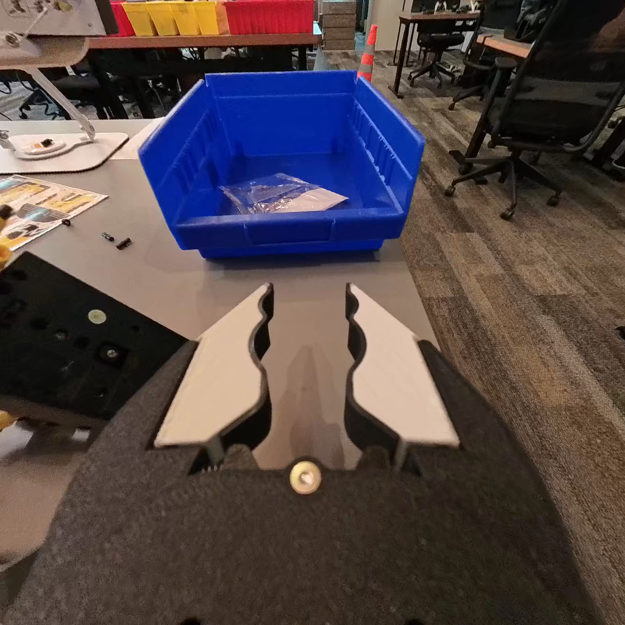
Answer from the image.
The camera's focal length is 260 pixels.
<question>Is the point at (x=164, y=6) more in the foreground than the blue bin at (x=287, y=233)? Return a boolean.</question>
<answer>False</answer>
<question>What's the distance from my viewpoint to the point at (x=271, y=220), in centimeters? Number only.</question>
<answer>22.3</answer>
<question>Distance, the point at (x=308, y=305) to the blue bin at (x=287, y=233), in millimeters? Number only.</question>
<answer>67</answer>
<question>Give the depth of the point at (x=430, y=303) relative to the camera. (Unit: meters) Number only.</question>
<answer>1.202</answer>
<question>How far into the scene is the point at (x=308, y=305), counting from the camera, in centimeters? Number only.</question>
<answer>23.2</answer>
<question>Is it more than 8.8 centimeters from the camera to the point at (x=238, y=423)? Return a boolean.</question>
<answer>False</answer>
